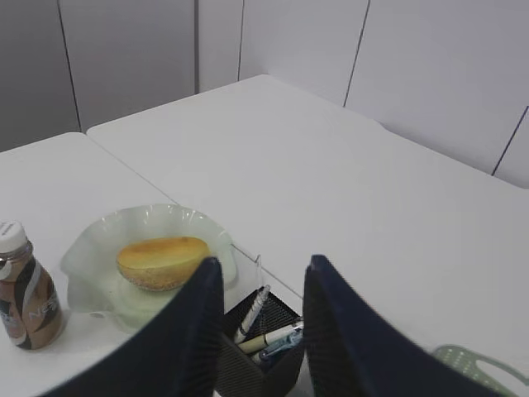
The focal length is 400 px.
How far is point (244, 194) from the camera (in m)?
0.76
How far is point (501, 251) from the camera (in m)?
0.71
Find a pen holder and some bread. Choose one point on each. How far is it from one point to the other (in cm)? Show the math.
Pen holder: pixel (241, 378), depth: about 40.2 cm
Bread: pixel (157, 264), depth: about 52.4 cm
Gap across the image: about 14.5 cm
Depth gap = 52.4 - 40.2 = 12.2 cm
Distance = sqrt(gap across the image^2 + depth gap^2) = sqrt(14.5^2 + 12.2^2) = 18.9 cm
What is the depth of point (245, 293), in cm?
57.4
